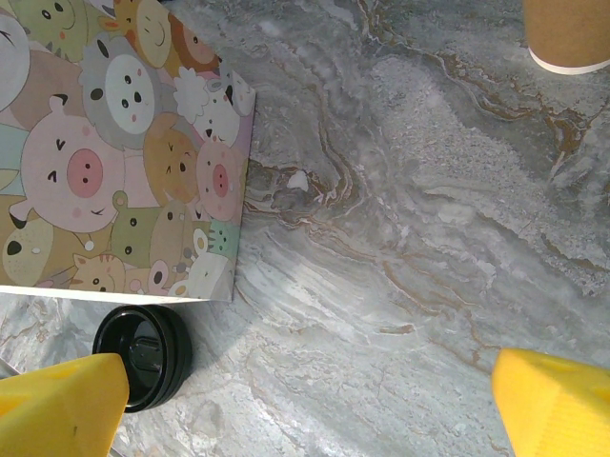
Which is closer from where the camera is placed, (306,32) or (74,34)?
(74,34)

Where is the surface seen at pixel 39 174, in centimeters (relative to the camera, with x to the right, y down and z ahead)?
(-12.5, -2.5, 17.2)

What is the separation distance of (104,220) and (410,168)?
21.2 centimetres

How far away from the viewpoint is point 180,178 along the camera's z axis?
0.266m

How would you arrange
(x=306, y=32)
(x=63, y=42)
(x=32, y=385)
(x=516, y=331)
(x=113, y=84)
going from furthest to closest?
(x=306, y=32) > (x=516, y=331) > (x=113, y=84) > (x=63, y=42) > (x=32, y=385)

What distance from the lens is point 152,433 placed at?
34.0cm

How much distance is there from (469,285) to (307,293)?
0.399 ft

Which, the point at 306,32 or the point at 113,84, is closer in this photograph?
the point at 113,84

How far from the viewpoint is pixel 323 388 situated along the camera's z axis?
27.8 centimetres

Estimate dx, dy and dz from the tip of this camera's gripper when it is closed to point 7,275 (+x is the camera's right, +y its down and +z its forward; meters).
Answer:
(-0.132, -0.015, 0.067)

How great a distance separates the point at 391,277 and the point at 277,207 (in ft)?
0.390

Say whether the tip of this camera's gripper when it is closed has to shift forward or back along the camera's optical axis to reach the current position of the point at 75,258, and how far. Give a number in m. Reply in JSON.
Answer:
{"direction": "forward", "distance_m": 0.101}

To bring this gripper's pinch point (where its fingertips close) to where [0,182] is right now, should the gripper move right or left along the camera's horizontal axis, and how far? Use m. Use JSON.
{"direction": "left", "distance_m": 0.133}

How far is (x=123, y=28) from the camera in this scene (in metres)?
0.214

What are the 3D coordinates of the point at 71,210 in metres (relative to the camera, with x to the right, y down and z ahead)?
(-0.120, -0.009, 0.189)

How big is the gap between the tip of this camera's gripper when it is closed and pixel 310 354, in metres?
0.205

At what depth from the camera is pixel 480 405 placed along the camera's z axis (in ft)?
0.759

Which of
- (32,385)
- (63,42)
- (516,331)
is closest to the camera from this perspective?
(32,385)

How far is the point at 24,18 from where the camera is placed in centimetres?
16.4

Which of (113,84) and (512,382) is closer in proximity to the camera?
(512,382)

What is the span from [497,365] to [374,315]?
0.597 ft

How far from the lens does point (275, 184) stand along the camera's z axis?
33.9cm

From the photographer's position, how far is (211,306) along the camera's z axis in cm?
34.1

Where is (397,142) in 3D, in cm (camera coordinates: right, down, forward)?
(7.3, -6.9, 29.5)

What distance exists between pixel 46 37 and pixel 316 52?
0.235m

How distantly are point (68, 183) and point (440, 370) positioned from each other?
247 mm

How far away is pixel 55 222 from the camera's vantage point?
0.596 ft
